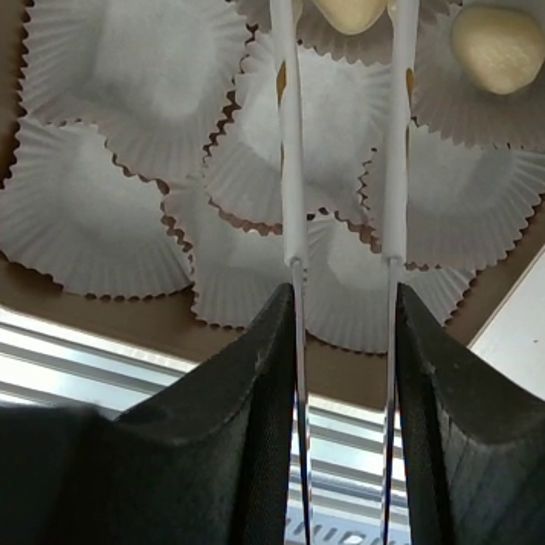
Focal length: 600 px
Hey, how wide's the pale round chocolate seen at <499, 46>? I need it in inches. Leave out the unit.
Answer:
1.3
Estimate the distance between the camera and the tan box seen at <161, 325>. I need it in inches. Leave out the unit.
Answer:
9.5
